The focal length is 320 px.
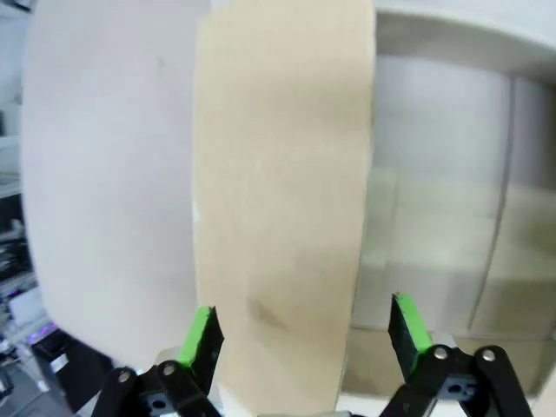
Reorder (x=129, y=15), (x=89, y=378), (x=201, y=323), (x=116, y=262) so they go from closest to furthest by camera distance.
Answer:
(x=201, y=323) → (x=129, y=15) → (x=116, y=262) → (x=89, y=378)

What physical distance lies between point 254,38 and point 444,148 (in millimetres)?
178

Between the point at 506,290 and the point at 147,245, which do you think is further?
the point at 147,245

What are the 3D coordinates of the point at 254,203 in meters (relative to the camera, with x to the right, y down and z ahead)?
(-0.012, -0.005, 0.152)

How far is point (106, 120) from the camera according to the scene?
1.059ft

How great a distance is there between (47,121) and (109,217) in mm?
187

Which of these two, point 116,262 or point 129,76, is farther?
point 116,262

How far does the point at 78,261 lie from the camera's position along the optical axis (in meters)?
0.397

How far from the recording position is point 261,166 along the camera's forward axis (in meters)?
0.145

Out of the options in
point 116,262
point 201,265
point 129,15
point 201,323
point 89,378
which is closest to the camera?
point 201,323

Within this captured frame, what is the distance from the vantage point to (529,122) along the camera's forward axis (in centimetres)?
20.2

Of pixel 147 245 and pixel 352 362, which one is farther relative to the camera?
pixel 147 245

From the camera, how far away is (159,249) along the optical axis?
0.341m

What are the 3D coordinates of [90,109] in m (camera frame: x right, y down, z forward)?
(-0.230, -0.127, 0.327)

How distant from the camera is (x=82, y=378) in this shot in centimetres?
152.3

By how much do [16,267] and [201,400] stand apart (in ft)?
6.824

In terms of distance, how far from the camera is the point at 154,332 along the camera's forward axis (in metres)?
0.380

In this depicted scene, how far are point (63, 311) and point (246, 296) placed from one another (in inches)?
18.63

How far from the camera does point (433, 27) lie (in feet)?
0.481

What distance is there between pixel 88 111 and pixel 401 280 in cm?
39.9

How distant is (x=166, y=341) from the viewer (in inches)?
14.87

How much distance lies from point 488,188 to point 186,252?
0.303 m

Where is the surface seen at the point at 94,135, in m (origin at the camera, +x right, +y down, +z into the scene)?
(-0.225, -0.096, 0.333)
